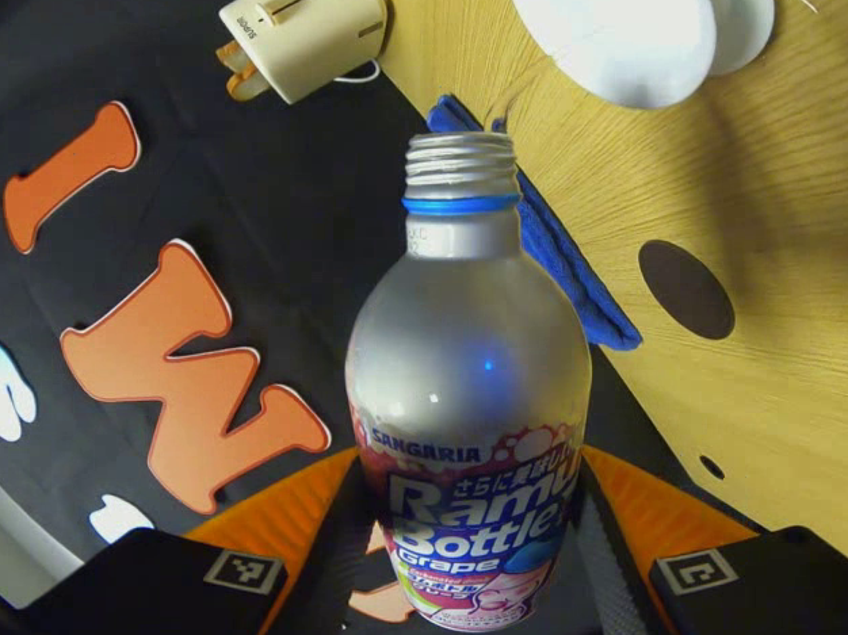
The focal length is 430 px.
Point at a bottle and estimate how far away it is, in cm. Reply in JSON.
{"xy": [470, 394], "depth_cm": 8.7}
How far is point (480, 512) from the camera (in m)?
0.094
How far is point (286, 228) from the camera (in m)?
0.529
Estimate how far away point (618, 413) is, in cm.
53.7
